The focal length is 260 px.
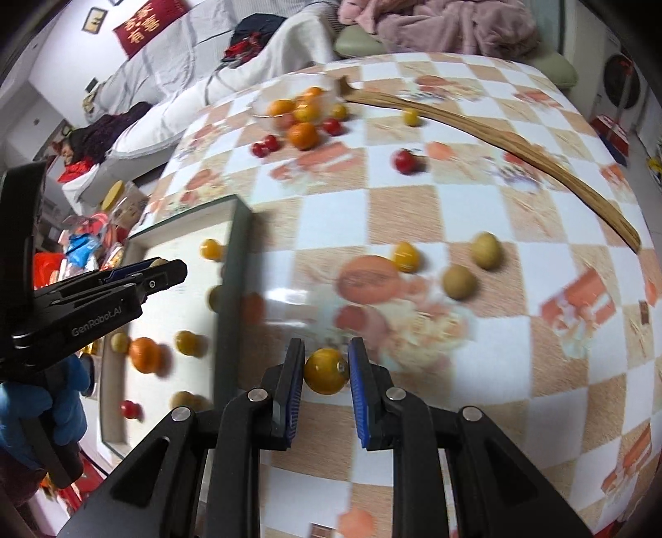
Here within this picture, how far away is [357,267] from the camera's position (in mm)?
205

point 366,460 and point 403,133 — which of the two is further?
point 403,133

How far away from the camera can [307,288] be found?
0.211 metres

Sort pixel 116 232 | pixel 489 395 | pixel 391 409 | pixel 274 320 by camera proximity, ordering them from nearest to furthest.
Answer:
pixel 391 409 → pixel 489 395 → pixel 274 320 → pixel 116 232

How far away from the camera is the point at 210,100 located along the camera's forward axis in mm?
885

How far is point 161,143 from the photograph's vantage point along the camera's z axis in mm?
1089

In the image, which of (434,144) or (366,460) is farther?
(434,144)

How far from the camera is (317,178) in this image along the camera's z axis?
0.254 meters

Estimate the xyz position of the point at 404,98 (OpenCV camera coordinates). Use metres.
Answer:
(0.111, -0.257, 0.275)

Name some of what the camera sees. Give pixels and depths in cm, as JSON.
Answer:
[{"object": "yellow cherry tomato", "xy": [326, 371], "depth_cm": 10.7}, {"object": "long bamboo strip", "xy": [517, 151], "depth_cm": 18.8}]

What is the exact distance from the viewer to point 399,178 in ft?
0.740

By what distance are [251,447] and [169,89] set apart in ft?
6.993

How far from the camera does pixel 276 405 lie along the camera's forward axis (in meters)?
0.071

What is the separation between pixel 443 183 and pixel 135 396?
0.413m

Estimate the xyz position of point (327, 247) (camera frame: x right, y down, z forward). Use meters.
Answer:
(0.002, -0.031, 0.220)

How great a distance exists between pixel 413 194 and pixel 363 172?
59 millimetres

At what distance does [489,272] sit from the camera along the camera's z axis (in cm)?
17.0

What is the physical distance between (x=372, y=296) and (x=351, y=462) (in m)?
0.128
